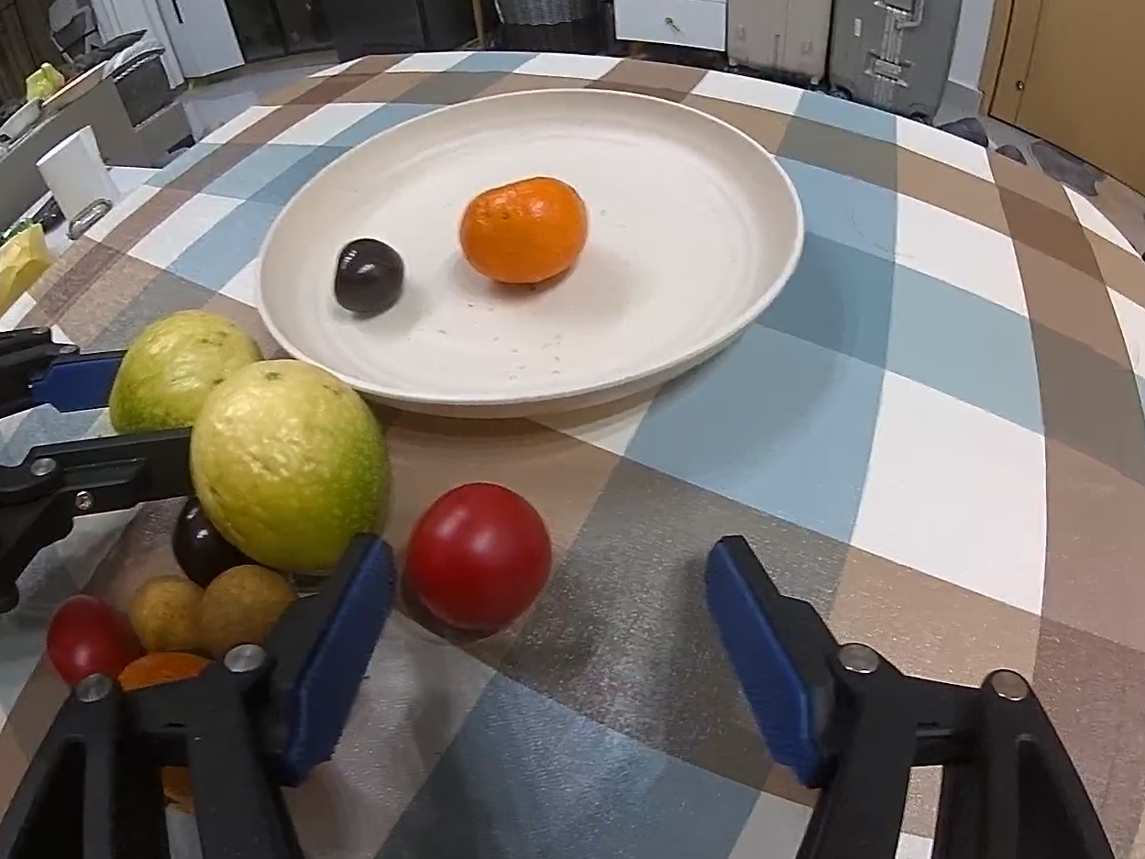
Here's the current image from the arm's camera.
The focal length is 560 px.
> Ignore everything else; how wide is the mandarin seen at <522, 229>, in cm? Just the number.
4.2
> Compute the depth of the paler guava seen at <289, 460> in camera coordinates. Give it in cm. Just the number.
10.5
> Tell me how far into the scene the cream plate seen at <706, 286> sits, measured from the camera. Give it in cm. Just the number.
18.0
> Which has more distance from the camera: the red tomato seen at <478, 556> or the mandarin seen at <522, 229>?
mandarin
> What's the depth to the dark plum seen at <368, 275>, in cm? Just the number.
17.7
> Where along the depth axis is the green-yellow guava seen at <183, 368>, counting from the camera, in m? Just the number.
0.127
